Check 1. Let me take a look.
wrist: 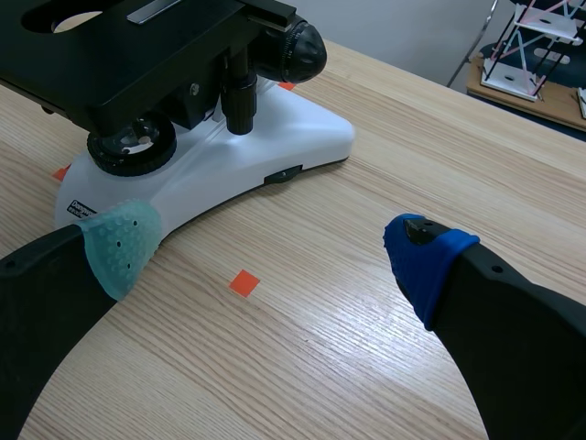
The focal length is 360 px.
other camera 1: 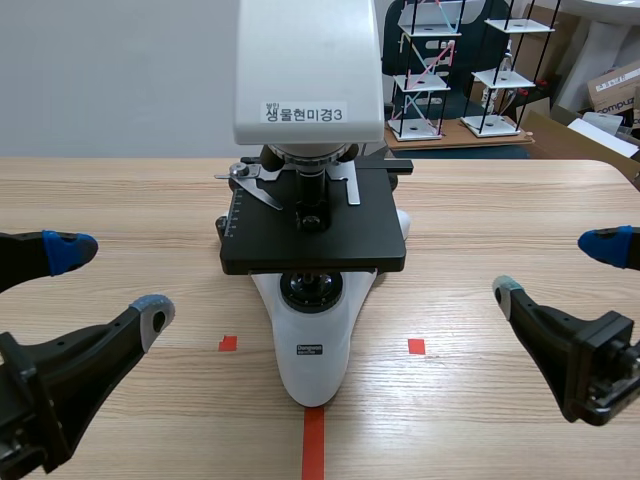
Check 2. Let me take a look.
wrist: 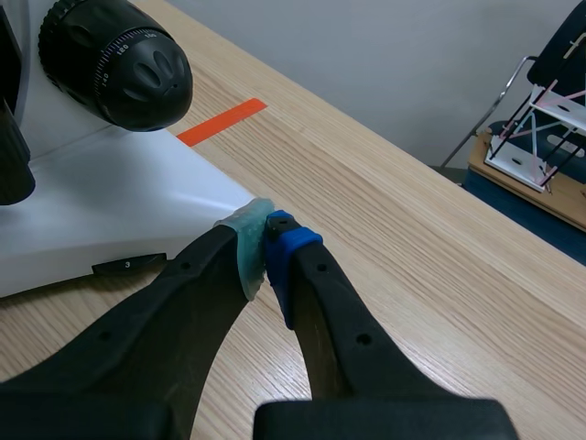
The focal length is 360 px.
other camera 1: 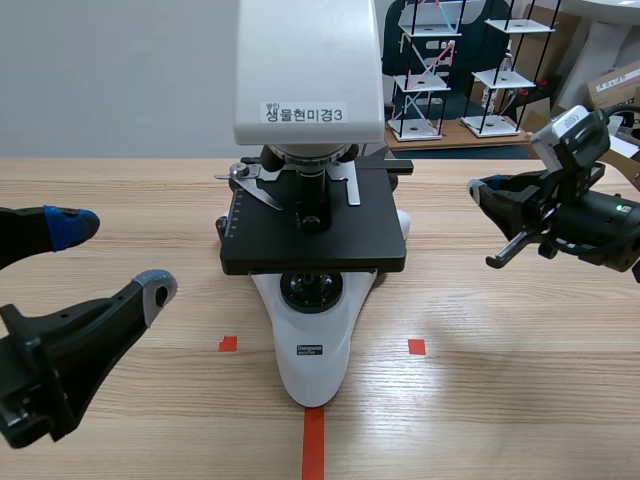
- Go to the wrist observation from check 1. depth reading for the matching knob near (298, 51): 277 millimeters
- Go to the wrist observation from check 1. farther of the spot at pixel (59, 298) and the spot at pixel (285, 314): the spot at pixel (285, 314)
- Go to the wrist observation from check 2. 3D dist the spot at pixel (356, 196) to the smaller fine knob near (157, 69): 211 millimeters
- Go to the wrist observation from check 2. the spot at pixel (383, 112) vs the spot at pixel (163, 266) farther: the spot at pixel (383, 112)
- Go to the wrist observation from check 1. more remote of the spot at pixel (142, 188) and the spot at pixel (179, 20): the spot at pixel (142, 188)
